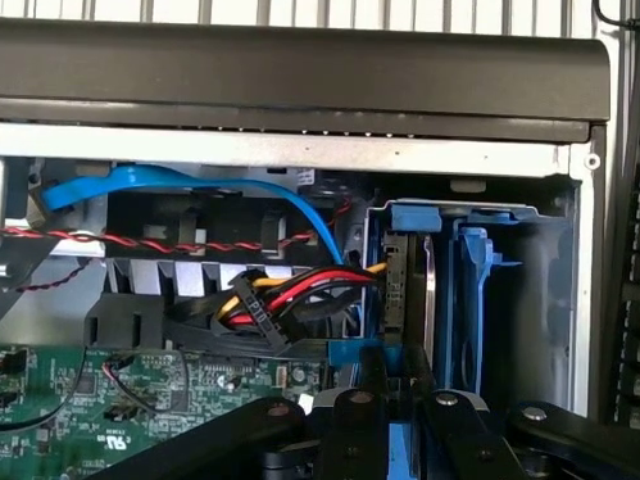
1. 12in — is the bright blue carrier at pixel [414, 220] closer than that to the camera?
yes
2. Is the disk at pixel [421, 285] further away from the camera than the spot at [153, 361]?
no
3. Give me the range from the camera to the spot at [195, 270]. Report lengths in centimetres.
Its depth is about 23.7cm.
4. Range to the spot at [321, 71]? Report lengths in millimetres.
Somewhere near 159mm.
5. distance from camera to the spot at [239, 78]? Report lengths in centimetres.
The spot at [239, 78] sits about 16.1cm away.
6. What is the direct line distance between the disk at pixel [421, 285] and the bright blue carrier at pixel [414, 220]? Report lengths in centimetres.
Looks like 2.4cm.
